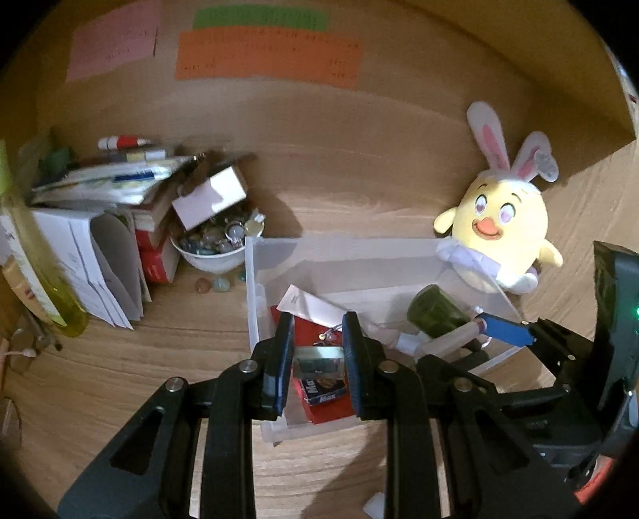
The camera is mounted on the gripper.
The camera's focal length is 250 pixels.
**I need the depth offset of the small shiny metallic box located at (320,361) relative to the point at (266,393), please. Use a full sentence.**
From the viewpoint, the small shiny metallic box located at (320,361) is farther than the point at (266,393) by approximately 1.6 inches.

**Say whether the point at (463,105) is located less than 20 inches from the camera that shot this. Reply YES or NO.**
YES

**Depth of the point at (147,392) from the viewer? Use a full sentence.**
The camera is separated from the point at (147,392) by 6.0 inches.

**For this image, determine the depth of the point at (430,91). Use a full sentence.**
Seen from the camera, the point at (430,91) lies at a depth of 9.5 inches.

**How far back from the lens is the point at (155,271)? Use a full sentence.**
Relative to the camera, the point at (155,271) sits at a depth of 8.5 inches.

**For the point at (157,159) and the point at (276,153), whose distance to the camera is larger? Use a full sentence.**
Between the point at (276,153) and the point at (157,159), the one that lies farther from the camera is the point at (276,153).

**Q: distance between the small shiny metallic box located at (320,361) and the point at (276,153)? Use a full sentence.**
Between the small shiny metallic box located at (320,361) and the point at (276,153), the distance is 9.7 inches.

